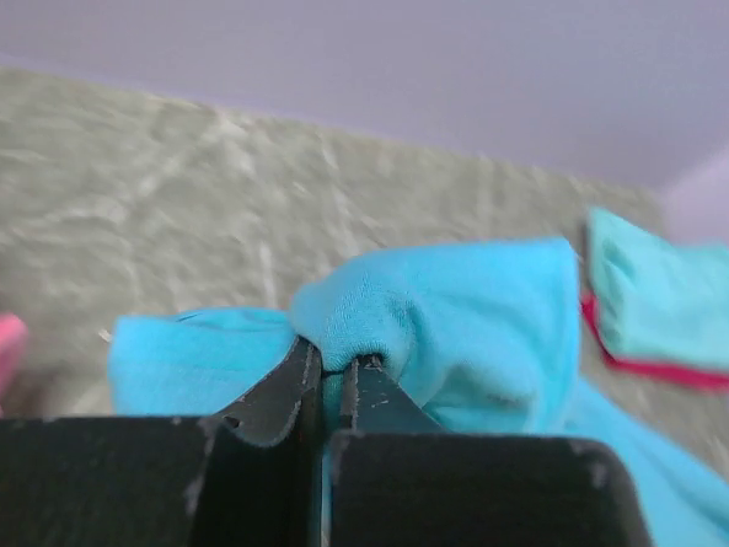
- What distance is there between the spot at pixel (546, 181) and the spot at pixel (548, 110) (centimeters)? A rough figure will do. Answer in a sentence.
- The 3D distance between the spot at pixel (546, 181) and the spot at pixel (548, 110) comes to 13 cm.
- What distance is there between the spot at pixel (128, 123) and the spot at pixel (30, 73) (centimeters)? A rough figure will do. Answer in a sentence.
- The 3D distance between the spot at pixel (128, 123) and the spot at pixel (30, 73) comes to 10 cm.
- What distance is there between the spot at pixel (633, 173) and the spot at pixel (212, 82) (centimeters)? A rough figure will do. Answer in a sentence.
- The 3D distance between the spot at pixel (633, 173) and the spot at pixel (212, 82) comes to 63 cm.
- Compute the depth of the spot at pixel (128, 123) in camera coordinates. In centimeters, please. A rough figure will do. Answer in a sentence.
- Seen from the camera, the spot at pixel (128, 123) lies at a depth of 49 cm.
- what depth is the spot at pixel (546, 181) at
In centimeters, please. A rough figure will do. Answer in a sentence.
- Relative to the camera, the spot at pixel (546, 181) sits at a depth of 70 cm.
